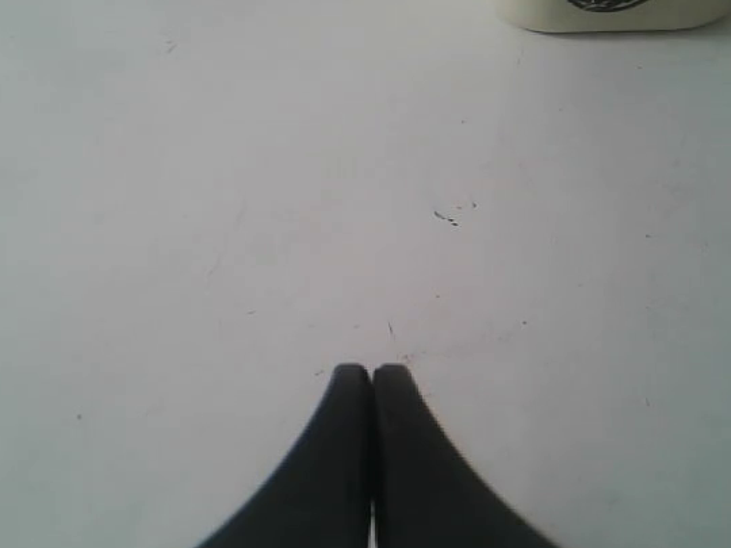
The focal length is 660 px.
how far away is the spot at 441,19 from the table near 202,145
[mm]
191 mm
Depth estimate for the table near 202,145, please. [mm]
380 mm
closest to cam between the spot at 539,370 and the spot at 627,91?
the spot at 539,370
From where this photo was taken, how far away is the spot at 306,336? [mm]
283 mm
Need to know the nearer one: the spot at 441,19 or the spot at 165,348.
the spot at 165,348
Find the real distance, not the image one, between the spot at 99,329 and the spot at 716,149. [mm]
311 mm
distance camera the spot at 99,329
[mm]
296 mm
